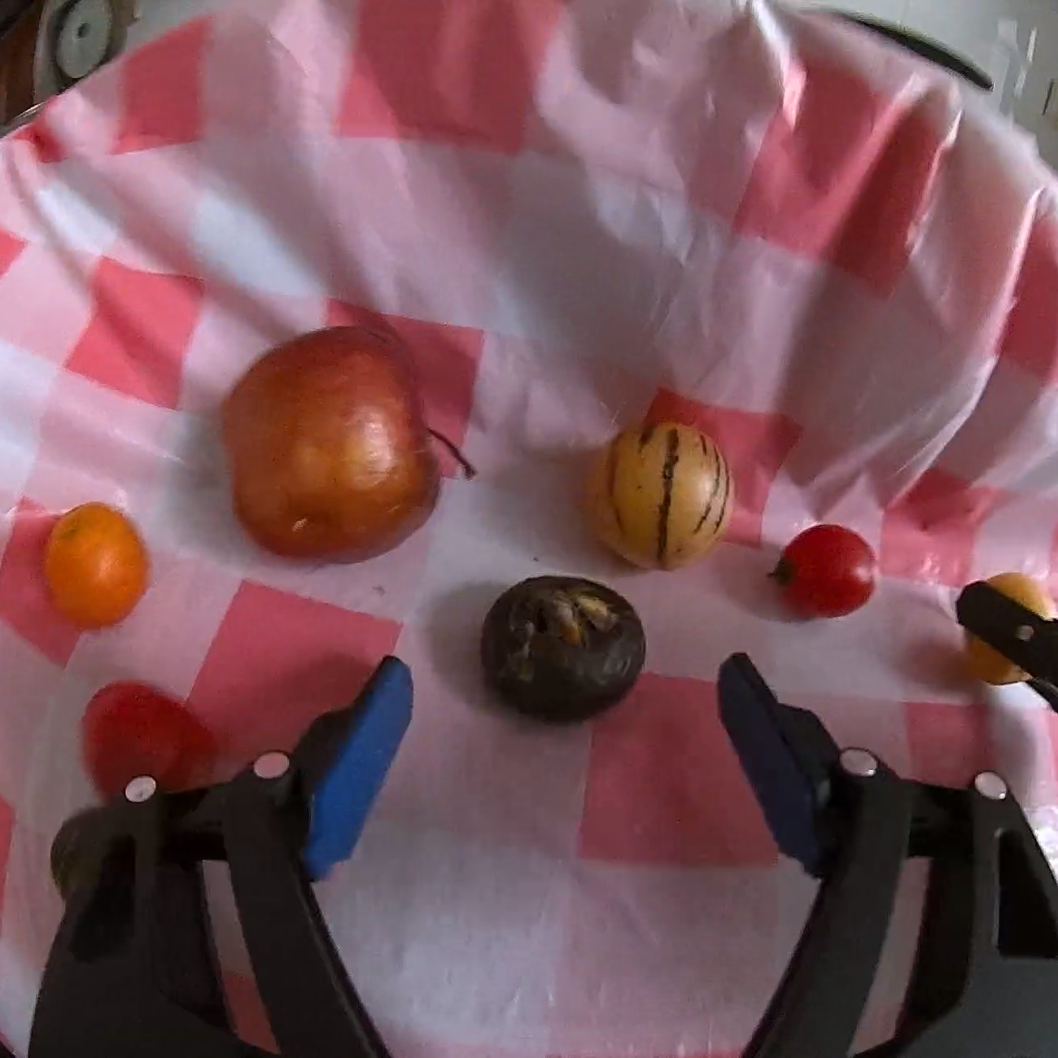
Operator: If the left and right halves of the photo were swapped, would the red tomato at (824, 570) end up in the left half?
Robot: Yes.
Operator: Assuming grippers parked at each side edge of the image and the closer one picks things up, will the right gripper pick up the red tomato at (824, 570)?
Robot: Yes.
